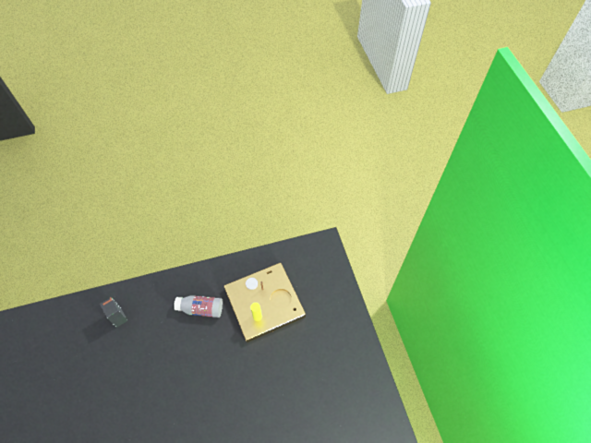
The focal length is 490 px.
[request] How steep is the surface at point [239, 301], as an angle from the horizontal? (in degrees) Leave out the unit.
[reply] 0
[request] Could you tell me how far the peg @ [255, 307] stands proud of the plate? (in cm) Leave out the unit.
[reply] 6.2
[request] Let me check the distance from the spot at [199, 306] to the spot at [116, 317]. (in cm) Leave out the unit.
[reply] 18.6
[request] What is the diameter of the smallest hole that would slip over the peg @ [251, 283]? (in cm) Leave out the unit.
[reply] 2.8
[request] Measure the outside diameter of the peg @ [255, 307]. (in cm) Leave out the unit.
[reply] 2.1
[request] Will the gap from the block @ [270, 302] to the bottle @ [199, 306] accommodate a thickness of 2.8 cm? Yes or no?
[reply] no
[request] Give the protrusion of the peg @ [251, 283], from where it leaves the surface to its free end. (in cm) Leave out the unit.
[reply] 0.6
